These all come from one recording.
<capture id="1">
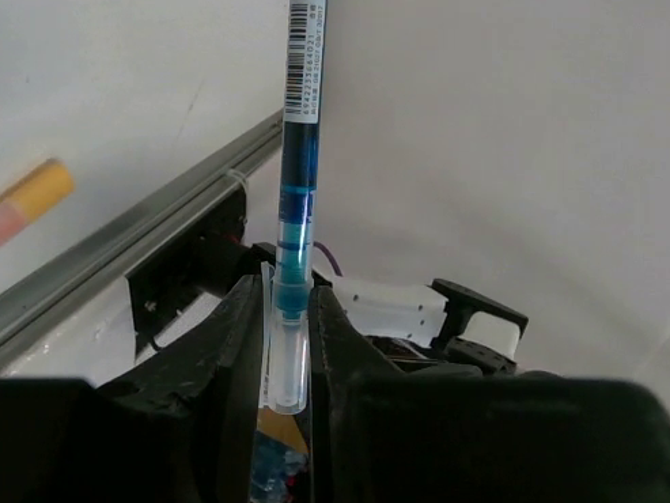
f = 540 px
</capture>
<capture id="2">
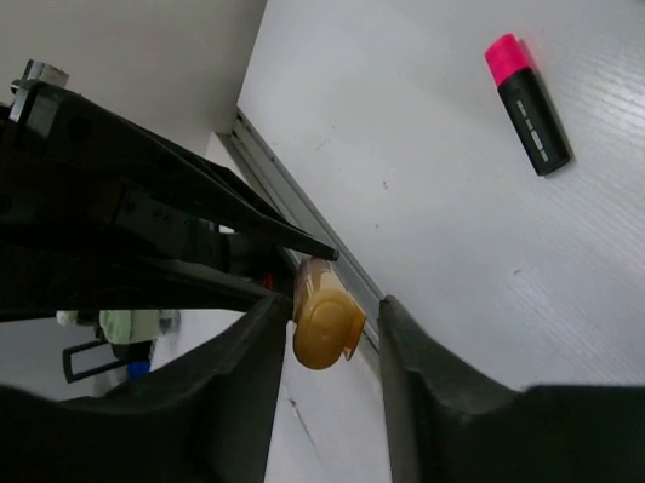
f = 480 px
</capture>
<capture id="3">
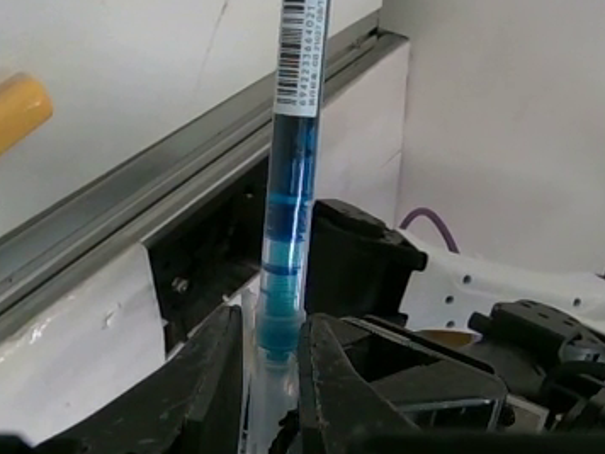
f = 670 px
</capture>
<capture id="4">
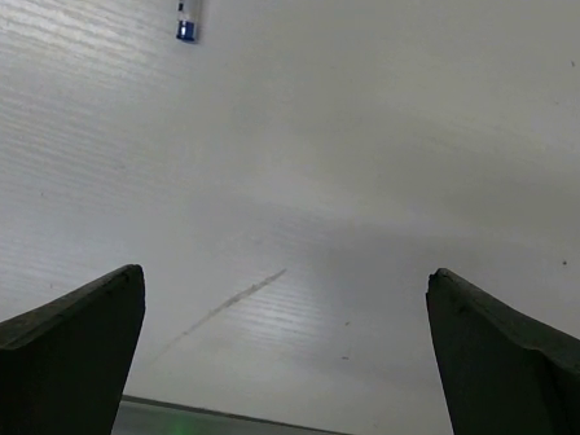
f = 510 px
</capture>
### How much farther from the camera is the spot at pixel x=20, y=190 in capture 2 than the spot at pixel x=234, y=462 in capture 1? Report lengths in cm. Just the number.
7.0

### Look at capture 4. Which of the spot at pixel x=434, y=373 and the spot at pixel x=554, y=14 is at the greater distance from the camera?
spot at pixel x=434, y=373

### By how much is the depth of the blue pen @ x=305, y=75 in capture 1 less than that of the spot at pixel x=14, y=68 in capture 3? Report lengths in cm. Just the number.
20.2

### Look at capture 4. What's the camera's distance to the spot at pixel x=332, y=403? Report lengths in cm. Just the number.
28.5

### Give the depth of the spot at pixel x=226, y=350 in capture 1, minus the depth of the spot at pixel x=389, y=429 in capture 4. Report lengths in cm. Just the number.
-20.1

